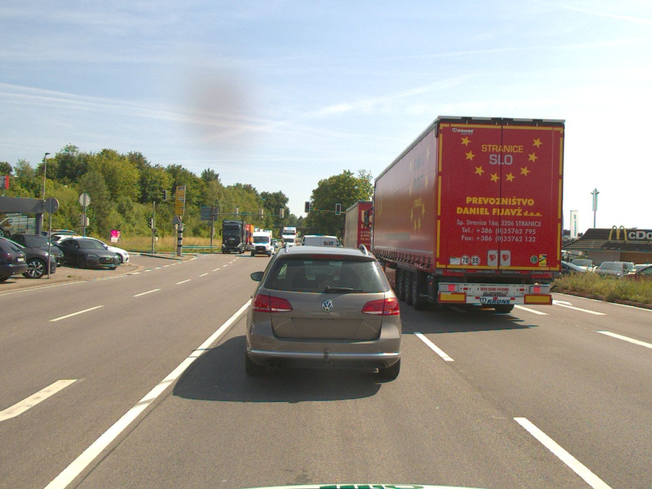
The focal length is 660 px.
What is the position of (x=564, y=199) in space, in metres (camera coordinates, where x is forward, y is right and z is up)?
(12.97, 4.73, 0.85)

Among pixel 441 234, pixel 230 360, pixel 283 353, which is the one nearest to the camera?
pixel 283 353

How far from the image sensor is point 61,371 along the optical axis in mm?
8003

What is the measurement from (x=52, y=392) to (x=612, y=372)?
21.2 feet

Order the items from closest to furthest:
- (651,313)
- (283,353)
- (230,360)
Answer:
(283,353) < (230,360) < (651,313)

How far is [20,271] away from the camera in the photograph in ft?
72.9

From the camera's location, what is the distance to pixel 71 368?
26.5 feet

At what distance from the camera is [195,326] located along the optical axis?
12081mm

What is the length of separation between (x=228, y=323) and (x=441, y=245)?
4.36 metres

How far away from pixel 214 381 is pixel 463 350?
4.11 metres

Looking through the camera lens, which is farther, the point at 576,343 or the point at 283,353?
the point at 576,343

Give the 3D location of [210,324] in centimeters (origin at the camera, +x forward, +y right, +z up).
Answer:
(1239, -216, -142)

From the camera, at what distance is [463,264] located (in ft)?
42.8

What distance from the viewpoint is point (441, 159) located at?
1521 cm

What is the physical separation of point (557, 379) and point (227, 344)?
15.3 feet

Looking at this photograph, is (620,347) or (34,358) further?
(620,347)

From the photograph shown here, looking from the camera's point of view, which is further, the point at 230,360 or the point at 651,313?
the point at 651,313

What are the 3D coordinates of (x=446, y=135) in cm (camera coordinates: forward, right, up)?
(1295, 238, 205)

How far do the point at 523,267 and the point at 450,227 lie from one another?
1607 millimetres

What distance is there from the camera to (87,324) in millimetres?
12426

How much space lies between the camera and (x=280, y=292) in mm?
6699

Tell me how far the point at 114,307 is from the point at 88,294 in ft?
12.2

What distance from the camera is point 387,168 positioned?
22.4 meters
